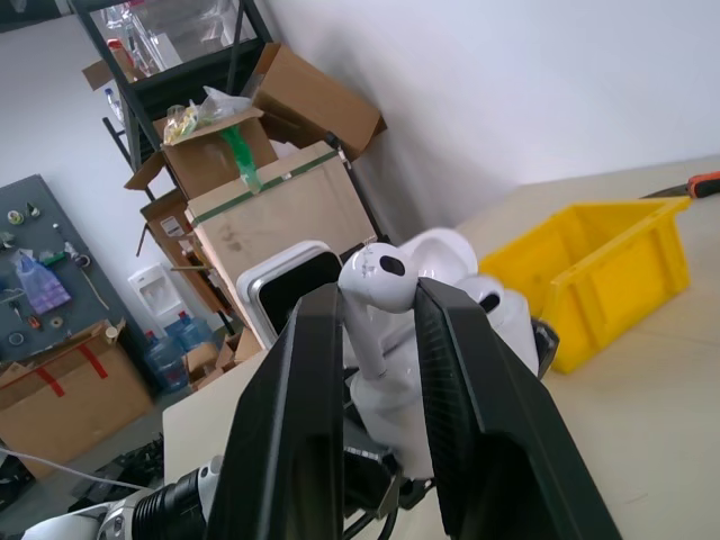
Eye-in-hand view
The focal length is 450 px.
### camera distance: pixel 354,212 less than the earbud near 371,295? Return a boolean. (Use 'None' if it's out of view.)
false

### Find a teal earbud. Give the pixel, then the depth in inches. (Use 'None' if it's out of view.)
None

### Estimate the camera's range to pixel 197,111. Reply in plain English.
Pixel 197,111 lies at roughly 41.1 in from the camera.

